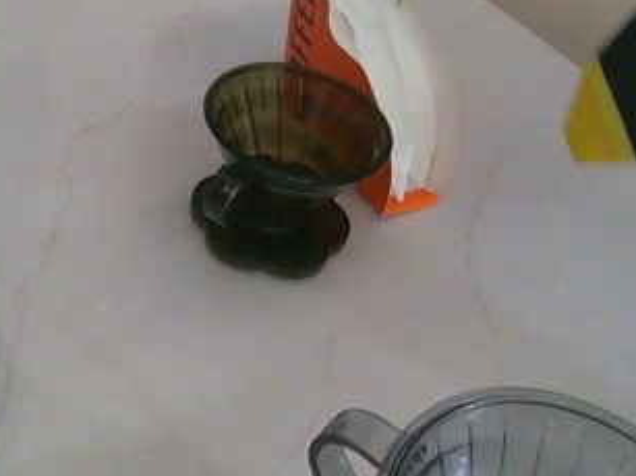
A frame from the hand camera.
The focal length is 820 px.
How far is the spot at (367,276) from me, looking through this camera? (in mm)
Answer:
Approx. 494 mm
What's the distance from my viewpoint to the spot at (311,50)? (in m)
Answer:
Approx. 0.524 m
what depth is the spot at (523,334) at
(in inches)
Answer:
Approx. 19.4 in
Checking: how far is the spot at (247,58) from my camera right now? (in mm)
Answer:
Approx. 622 mm
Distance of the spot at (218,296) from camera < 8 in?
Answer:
No
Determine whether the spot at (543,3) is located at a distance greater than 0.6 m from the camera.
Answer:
Yes
